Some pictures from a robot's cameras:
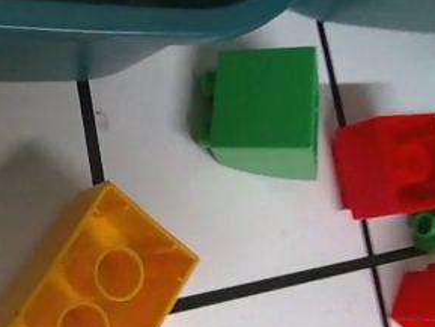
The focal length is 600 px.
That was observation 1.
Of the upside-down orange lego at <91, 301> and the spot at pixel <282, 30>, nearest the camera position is the upside-down orange lego at <91, 301>.
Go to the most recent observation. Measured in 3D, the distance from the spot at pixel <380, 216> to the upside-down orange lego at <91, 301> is 107 millimeters.
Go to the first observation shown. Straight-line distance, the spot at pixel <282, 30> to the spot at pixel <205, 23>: 110 millimeters.
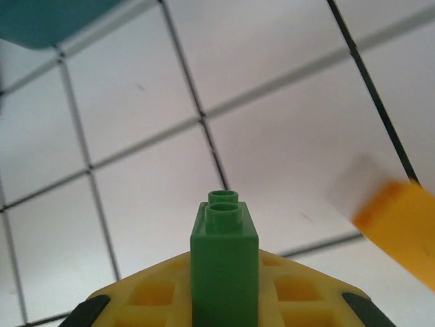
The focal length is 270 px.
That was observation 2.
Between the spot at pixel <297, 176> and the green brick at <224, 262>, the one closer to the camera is the green brick at <224, 262>.
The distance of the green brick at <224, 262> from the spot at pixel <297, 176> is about 114 millimeters.
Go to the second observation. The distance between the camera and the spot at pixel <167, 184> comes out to 189 millimeters.
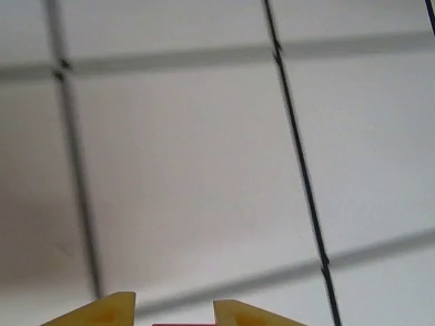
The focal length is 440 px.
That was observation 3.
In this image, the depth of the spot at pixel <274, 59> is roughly 210 millimeters.
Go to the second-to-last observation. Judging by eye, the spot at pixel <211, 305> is 58 millimeters from the camera.
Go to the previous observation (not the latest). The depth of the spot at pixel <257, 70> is 174 millimeters.
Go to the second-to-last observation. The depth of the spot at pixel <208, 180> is 179 millimeters.
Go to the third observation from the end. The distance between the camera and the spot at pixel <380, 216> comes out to 206 millimeters.
